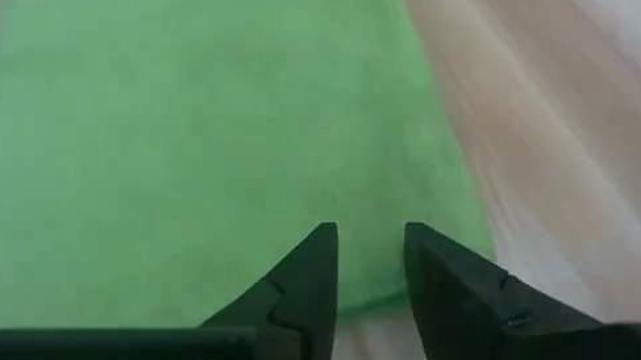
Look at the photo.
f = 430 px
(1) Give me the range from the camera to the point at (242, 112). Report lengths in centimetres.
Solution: Roughly 15.1 cm from the viewpoint.
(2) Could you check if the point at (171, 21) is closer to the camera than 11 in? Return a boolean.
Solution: True
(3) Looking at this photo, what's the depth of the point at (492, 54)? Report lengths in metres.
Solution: The camera is 0.160 m from the point at (492, 54).
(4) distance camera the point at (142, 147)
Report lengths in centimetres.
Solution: The depth is 15.1 cm.
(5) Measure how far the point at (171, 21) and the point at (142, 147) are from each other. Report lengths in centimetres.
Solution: Close to 5.9 cm.
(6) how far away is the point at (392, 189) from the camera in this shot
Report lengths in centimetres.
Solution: 12.9 cm from the camera.
